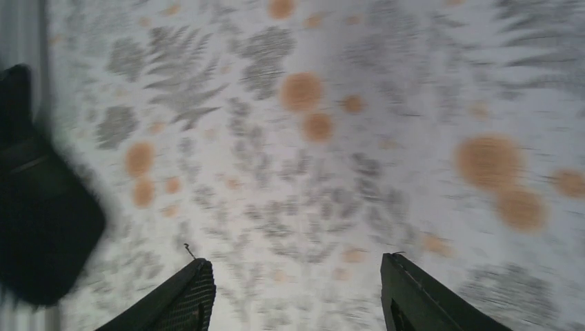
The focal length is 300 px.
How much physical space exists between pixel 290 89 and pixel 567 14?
0.236m

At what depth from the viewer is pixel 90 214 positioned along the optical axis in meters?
0.112

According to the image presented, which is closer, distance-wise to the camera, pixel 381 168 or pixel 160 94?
pixel 381 168

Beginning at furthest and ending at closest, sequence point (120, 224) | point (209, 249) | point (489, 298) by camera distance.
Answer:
point (120, 224)
point (209, 249)
point (489, 298)

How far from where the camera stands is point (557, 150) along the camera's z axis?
0.221 meters

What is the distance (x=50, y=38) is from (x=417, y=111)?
50.9cm

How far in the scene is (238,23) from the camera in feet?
1.088

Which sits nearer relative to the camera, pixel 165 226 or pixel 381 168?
pixel 381 168

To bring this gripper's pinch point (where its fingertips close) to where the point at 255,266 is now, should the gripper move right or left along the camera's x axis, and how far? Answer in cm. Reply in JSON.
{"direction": "left", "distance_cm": 3.6}

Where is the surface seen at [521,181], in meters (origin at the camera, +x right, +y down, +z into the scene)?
(0.174, 0.010, 0.223)

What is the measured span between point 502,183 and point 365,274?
12.8 centimetres

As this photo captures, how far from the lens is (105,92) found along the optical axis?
1.207ft

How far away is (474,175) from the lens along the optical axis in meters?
0.233

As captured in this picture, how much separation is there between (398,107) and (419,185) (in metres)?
0.071

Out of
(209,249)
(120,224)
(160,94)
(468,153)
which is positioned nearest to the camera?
(468,153)

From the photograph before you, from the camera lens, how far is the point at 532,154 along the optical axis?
0.225 metres

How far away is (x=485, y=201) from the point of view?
0.227 metres

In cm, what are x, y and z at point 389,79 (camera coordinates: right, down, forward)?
(8.7, -8.1, 26.9)

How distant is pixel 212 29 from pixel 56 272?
0.309 meters

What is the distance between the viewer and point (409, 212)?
9.48 inches

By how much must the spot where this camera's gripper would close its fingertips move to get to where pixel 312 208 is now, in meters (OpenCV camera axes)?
(0.015, 0.002, 0.168)

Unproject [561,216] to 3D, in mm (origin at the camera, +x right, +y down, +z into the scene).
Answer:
(193, 35, 212)

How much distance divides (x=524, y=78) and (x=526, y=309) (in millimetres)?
177

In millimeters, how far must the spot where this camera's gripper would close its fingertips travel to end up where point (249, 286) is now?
189

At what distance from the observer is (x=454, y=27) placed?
0.262 metres

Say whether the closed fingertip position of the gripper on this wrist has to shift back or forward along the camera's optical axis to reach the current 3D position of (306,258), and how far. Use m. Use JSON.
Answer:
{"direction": "forward", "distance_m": 0.160}

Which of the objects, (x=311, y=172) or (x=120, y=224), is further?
(x=120, y=224)
